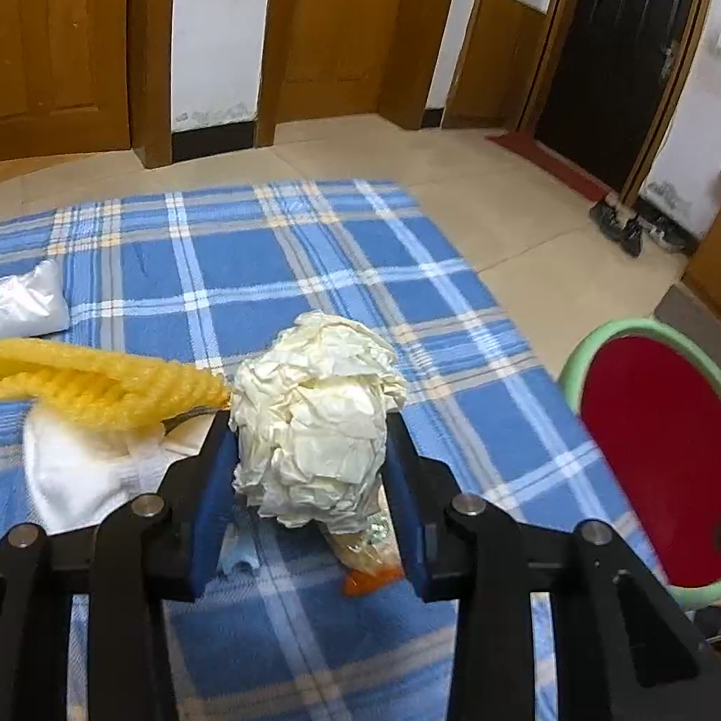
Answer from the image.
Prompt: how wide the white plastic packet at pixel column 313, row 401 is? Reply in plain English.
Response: To fit around the white plastic packet at pixel column 313, row 401, the fingers should spread 0.039 meters.

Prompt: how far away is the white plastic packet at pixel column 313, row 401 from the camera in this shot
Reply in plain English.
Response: From where the picture was taken, the white plastic packet at pixel column 313, row 401 is about 0.098 meters away.

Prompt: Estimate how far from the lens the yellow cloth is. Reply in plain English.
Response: The picture puts the yellow cloth at a depth of 0.108 meters.

